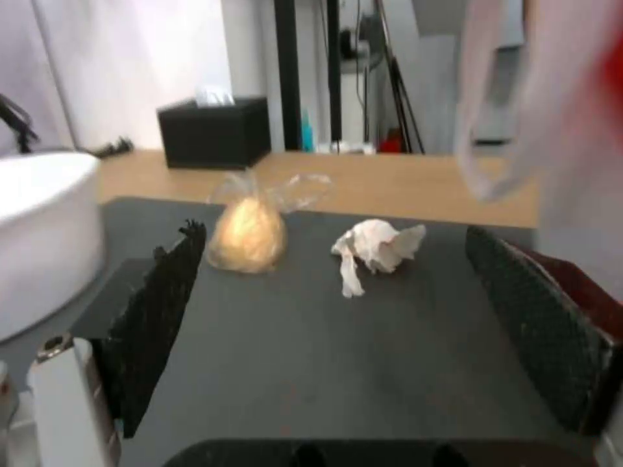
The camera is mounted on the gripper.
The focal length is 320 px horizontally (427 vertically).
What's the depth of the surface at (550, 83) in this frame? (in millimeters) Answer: 102 mm
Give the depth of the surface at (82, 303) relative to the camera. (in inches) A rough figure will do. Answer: 13 in
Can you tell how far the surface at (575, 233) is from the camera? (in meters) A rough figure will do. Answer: 0.16 m
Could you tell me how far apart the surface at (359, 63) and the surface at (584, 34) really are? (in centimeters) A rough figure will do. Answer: 174 cm
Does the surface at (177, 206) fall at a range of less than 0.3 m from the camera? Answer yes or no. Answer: no
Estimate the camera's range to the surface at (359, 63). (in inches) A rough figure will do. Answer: 67 in
